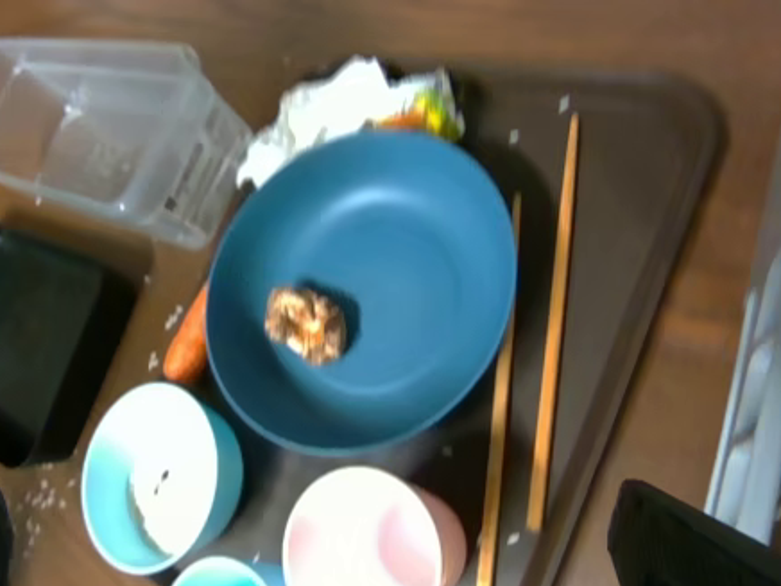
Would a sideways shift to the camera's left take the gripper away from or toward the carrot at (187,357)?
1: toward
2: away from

1

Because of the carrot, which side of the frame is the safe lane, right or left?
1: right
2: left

1

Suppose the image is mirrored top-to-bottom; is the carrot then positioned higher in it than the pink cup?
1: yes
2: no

2

